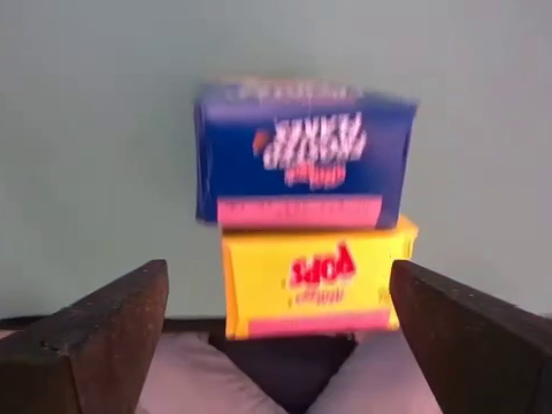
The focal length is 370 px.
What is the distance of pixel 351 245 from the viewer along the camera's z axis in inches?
5.58

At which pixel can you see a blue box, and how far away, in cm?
[304, 152], 13.3 cm

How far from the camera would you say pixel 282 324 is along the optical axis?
151 mm

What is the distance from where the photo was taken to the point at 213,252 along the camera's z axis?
0.938ft

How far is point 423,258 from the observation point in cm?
31.3

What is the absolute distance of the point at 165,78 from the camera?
230 millimetres

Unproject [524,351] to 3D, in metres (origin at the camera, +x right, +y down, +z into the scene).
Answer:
(0.041, 0.024, 0.064)

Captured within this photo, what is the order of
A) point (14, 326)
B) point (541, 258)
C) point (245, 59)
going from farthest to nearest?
point (541, 258), point (14, 326), point (245, 59)

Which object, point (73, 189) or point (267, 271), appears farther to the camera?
point (73, 189)

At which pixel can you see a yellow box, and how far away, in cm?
(319, 277), 14.5 cm

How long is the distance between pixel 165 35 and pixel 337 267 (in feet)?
0.561

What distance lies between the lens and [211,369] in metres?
0.329

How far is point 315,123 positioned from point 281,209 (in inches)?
1.33

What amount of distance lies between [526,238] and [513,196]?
0.045 metres

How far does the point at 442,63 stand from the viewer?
0.248m

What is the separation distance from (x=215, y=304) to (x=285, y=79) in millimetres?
184

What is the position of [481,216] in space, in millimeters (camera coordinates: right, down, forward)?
(159, 8, 301)

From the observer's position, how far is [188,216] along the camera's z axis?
0.271 metres

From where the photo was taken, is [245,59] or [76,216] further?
[76,216]
